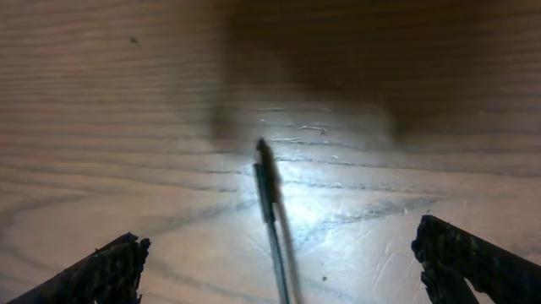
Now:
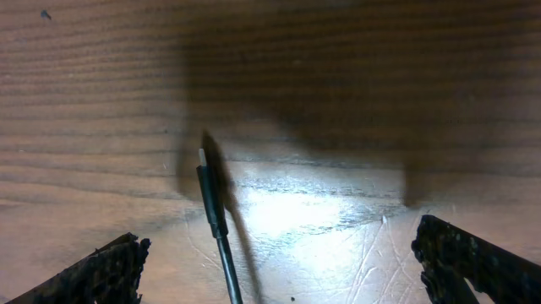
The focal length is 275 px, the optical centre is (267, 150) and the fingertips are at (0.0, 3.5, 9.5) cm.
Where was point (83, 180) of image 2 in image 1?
[151, 175]
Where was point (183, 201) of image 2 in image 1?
[235, 193]
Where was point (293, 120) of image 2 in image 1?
[332, 128]
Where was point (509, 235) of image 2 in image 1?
[511, 225]
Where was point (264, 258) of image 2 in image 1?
[301, 243]
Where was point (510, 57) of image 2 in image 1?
[511, 81]
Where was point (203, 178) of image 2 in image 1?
[259, 175]
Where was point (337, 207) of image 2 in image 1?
[366, 200]
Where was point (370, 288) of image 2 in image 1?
[392, 269]
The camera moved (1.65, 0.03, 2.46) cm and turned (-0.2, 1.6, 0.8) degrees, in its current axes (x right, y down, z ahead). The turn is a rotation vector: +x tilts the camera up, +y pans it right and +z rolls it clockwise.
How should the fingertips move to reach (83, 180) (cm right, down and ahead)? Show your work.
Same point in image 1: (151, 175)
Lens distortion: small
With the camera's turn undone = (151, 175) rotated by (0.2, -1.6, -0.8) degrees = (142, 176)
Disparity in x = 142 - 83 = 59 px
Pixels from centre = 142 - 267 = -125 px
Depth = (focal length * move right - pixels from centre * move ahead) / disparity = (275 * 1.65 - (-125) * 2.46) / 59 = (453.75 - (-307.5)) / 59 = 761.25 / 59 = 12.9 cm
Right of the camera: about -8.8 cm
Down from the camera: about 1.4 cm
Offset = (right, down, depth) - fingertips = (-8.8, 1.4, 12.9) - (0.0, 3.5, 9.5) = (-8.8, -2.1, 3.4) cm
Would the fingertips close on that exact spot? no
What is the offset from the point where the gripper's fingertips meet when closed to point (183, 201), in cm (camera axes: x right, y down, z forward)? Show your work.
Same point in image 1: (235, 193)
Lens distortion: small
With the camera's turn undone = (235, 193) rotated by (0.2, -1.6, -0.8) degrees = (228, 193)
Disparity in x = 228 - 183 = 45 px
Pixels from centre = 228 - 267 = -39 px
Depth = (focal length * move right - pixels from centre * move ahead) / disparity = (275 * 1.65 - (-39) * 2.46) / 45 = (453.75 - (-95.94)) / 45 = 549.69 / 45 = 12.2 cm
Right of the camera = (x - centre x) * depth / focal length = (183 - 267) * 12.2 / 275 = -3.7 cm
Down from the camera = (y - centre y) * depth / focal length = (201 - 150) * 12.2 / 275 = 2.3 cm
Offset = (right, down, depth) - fingertips = (-3.7, 2.3, 12.2) - (0.0, 3.5, 9.5) = (-3.7, -1.2, 2.7) cm
Would the fingertips close on that exact spot? no
